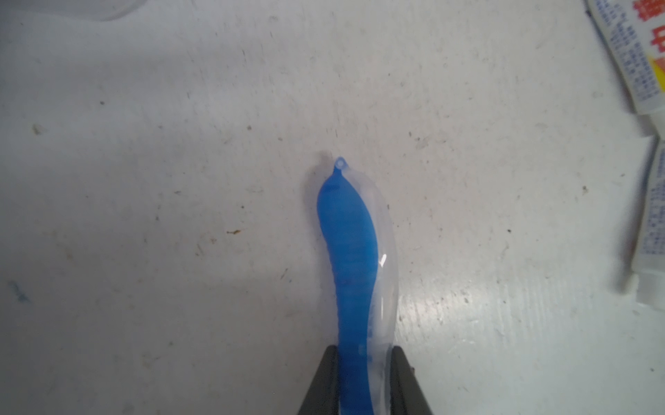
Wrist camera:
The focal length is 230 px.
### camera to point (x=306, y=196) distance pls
It's roughly 95 millimeters from the lens.

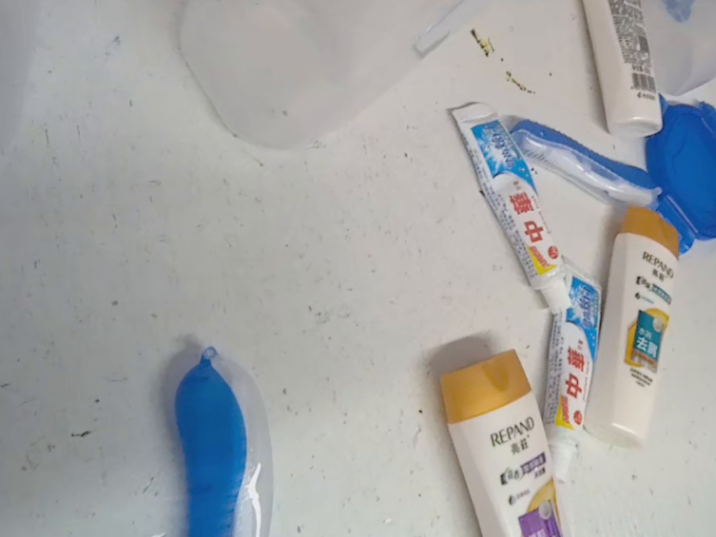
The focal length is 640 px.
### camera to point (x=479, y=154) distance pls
It's roughly 307 millimeters from the lens.

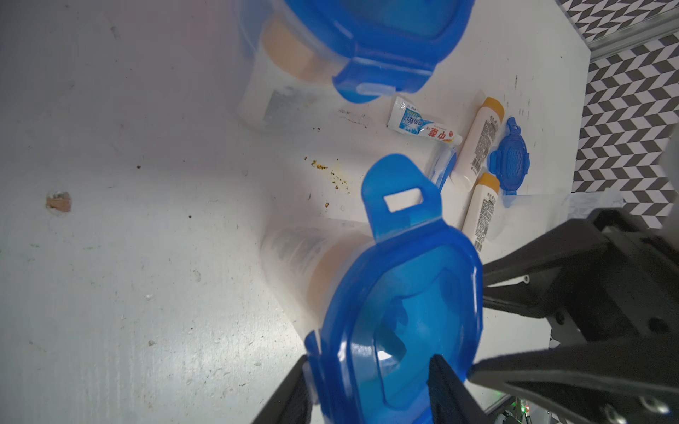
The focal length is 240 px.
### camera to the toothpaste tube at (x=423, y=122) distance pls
It's roughly 257 millimeters from the lens.

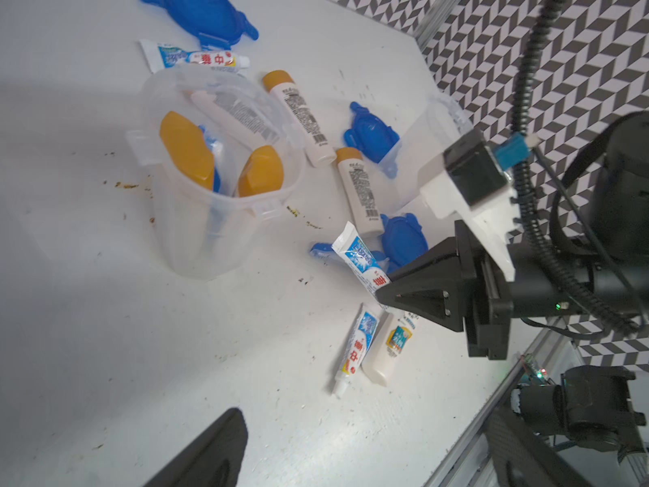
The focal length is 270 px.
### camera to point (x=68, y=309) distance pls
It's roughly 210 millimeters from the lens.

